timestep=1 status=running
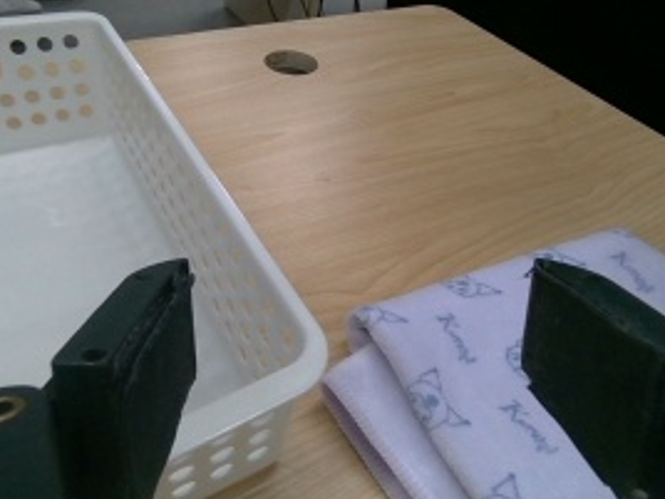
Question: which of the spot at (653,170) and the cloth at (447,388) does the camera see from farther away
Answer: spot at (653,170)

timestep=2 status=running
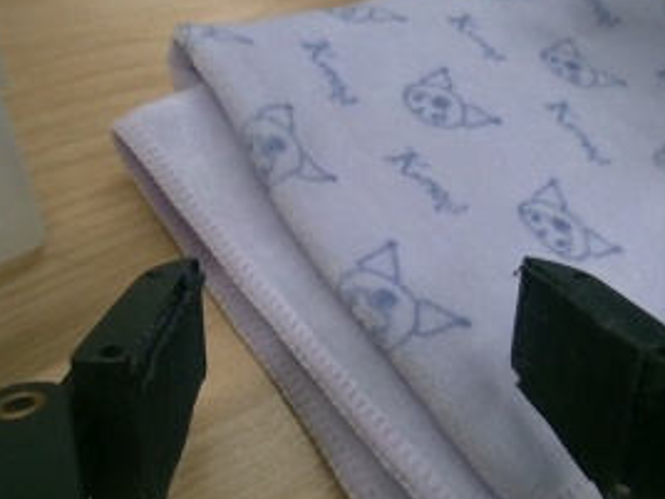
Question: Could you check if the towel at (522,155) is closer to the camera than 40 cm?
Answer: Yep.

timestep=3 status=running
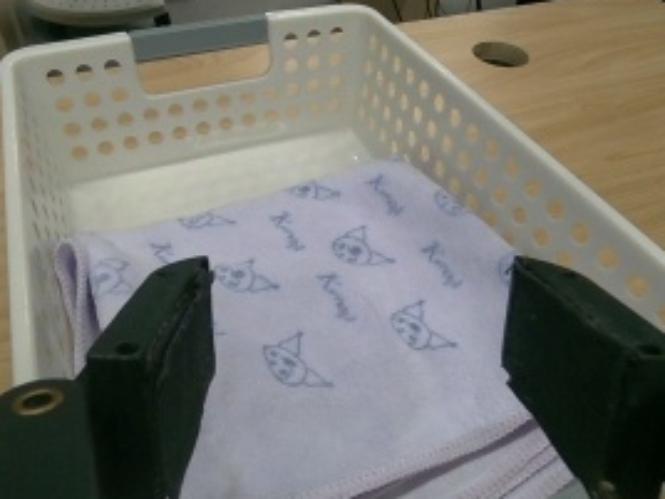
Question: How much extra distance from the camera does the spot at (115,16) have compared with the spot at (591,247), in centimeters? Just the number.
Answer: 140.0

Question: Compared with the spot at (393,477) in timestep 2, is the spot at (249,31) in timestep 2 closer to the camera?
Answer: Nope.

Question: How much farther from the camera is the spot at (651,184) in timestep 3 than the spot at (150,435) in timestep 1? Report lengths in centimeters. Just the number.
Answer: 28.7

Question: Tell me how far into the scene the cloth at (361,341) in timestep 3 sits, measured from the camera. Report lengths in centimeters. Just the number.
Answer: 21.8

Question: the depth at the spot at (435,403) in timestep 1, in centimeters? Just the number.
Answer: 22.2

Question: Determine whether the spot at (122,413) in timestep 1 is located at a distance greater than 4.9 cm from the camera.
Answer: Yep.

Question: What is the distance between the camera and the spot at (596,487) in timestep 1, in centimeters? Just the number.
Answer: 21.1

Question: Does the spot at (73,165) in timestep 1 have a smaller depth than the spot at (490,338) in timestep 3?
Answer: Nope.

